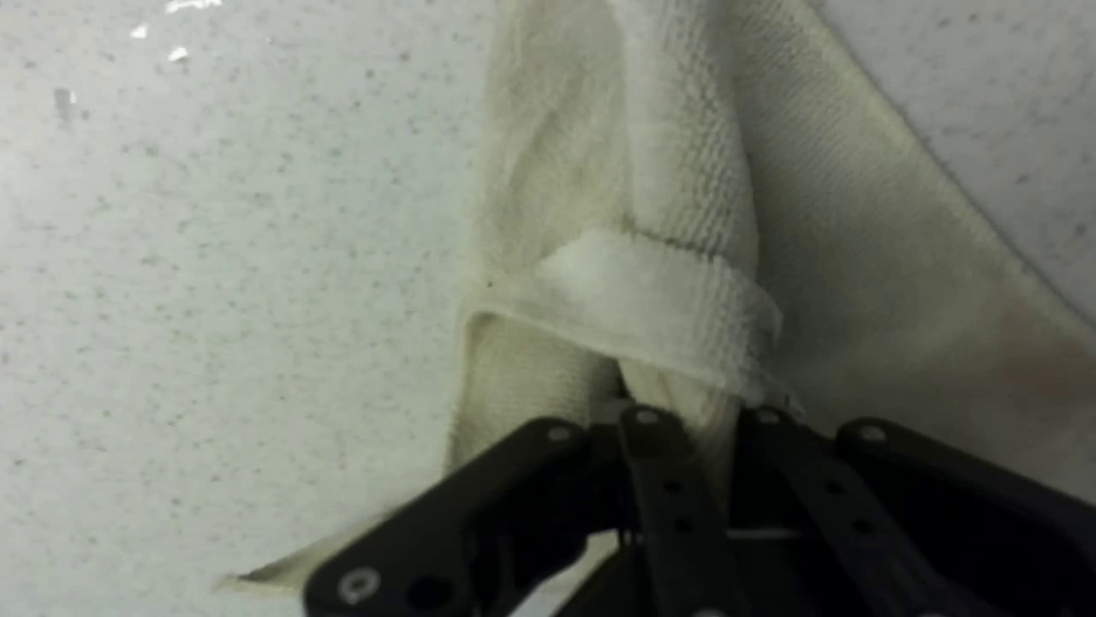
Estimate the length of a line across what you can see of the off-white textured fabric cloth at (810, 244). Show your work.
Actual size ≈ 13.8 cm
Edge pixels: (473, 232), (1010, 252)
Size in pixels = √((1010 - 473)² + (252 - 232)²) = 537 px
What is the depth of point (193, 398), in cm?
19.2
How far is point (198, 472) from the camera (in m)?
0.201
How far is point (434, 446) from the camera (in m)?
0.192
